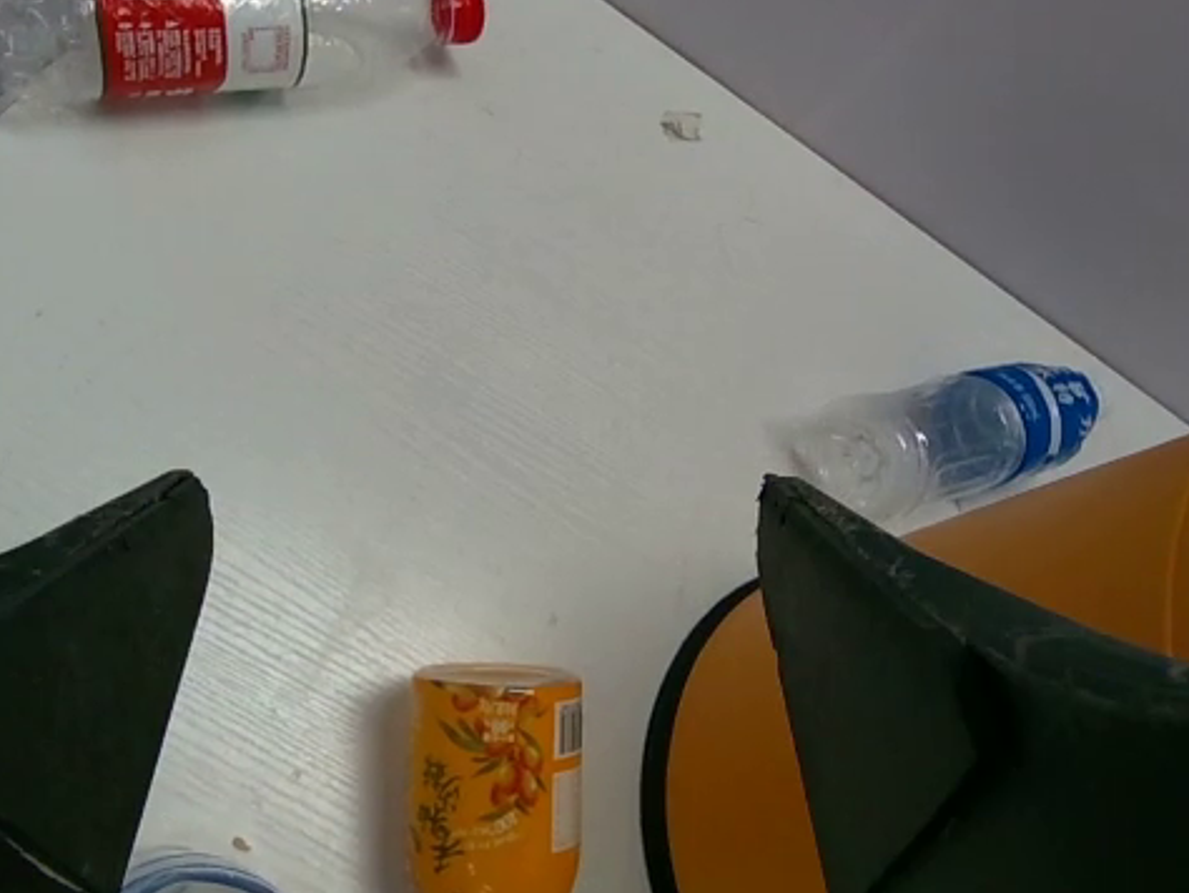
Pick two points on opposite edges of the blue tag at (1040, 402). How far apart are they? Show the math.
True size: about 5.2 cm
Edge pixels: (1026, 365), (1062, 459)
Size in pixels = sqrt((1062 - 1026)^2 + (459 - 365)^2) = 101 px
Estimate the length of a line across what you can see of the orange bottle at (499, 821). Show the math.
True size: about 5.7 cm
Edge pixels: (410, 821), (578, 821)
Size in pixels = 578 - 410 = 168 px
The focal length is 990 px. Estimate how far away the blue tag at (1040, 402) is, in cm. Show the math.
Depth = focal length * true size / size in pixels = 990 * 5.2 / 101 = 51.0 cm
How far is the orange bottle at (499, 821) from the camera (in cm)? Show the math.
Depth = focal length * true size / size in pixels = 990 * 5.7 / 168 = 33.6 cm
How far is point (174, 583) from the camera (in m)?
0.13
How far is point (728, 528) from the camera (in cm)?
48.1
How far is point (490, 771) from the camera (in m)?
0.33
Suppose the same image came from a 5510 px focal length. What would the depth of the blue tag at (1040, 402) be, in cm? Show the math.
Depth = focal length * true size / size in pixels = 5510 * 5.2 / 101 = 283.7 cm
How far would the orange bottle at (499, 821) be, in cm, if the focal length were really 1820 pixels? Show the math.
Depth = focal length * true size / size in pixels = 1820 * 5.7 / 168 = 61.8 cm
